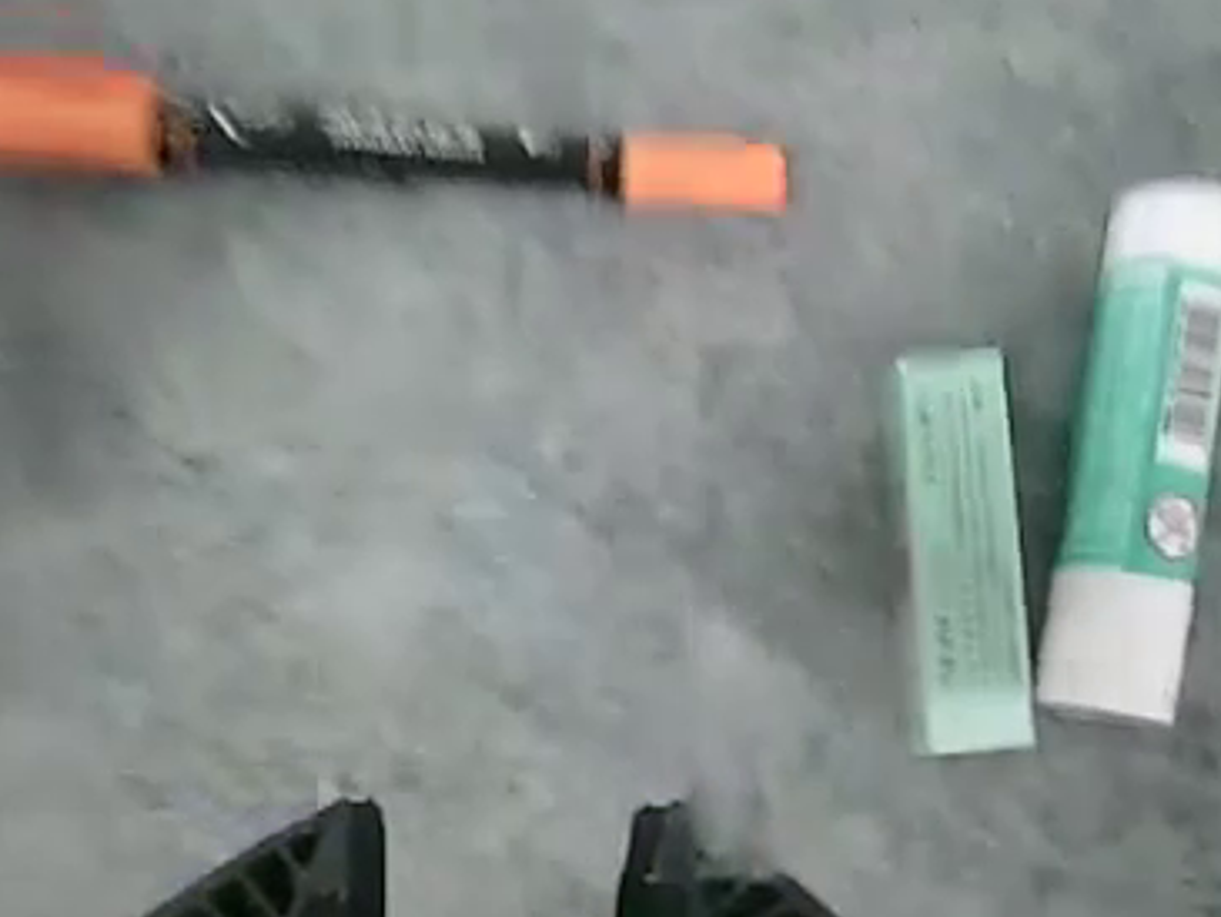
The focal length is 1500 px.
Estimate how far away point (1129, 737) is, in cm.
24.3
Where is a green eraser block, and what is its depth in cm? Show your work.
Location: (951, 547)
Edge pixels: (949, 348), (976, 752)
Apparent size = √((976 - 949)² + (752 - 348)²) = 405 px
Actual size ≈ 6.3 cm
Depth = focal length × actual size / apparent size = 1500 × 6.3 / 405 = 23.3 cm
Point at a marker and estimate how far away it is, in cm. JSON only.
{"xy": [332, 135], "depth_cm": 25.5}
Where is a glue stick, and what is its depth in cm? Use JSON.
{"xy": [1145, 450], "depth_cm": 23.0}
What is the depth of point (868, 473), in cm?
24.9
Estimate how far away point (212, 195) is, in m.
0.254
